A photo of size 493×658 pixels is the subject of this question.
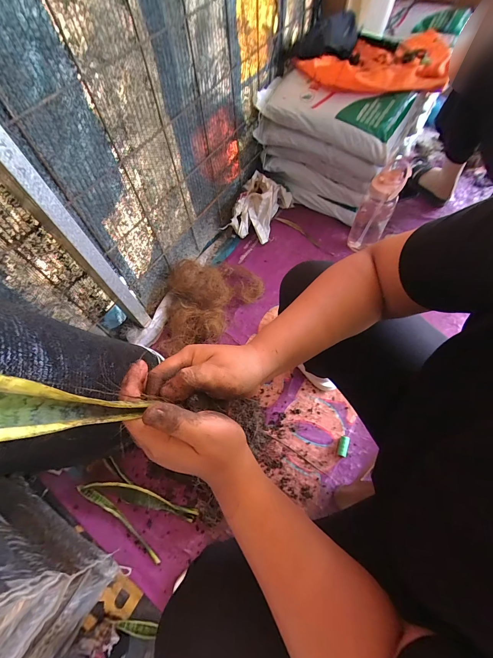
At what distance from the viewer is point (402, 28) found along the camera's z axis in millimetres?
1068

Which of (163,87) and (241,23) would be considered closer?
(163,87)

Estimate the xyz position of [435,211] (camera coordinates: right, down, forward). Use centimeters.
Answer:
(75.1, -46.7, 112.1)

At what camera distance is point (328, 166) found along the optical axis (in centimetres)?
99.2

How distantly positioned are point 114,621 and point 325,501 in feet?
1.74

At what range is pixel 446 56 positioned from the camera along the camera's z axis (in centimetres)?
93.5

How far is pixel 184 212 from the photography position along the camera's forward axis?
917 millimetres

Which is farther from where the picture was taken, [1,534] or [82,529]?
[82,529]

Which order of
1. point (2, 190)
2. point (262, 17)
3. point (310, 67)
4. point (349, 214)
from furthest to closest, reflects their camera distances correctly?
point (349, 214) > point (310, 67) > point (262, 17) > point (2, 190)

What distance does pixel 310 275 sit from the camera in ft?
1.64

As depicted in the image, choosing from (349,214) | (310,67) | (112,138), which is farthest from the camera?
(349,214)

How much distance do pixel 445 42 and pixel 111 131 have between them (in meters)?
1.16

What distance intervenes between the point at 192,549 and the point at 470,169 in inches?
66.04

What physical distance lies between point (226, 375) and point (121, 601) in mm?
740

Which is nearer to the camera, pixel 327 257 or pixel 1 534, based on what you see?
pixel 1 534

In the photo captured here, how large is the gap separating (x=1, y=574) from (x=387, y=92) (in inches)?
56.06

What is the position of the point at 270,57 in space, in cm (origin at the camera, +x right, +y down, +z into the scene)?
(7.4, -85.0, 88.5)

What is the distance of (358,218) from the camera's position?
1.02 metres

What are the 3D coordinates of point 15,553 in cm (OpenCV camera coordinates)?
(-39.6, 38.4, 48.5)

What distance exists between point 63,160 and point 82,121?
8.2cm

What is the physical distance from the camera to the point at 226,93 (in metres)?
0.82

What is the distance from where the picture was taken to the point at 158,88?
0.64m

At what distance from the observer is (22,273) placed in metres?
0.58
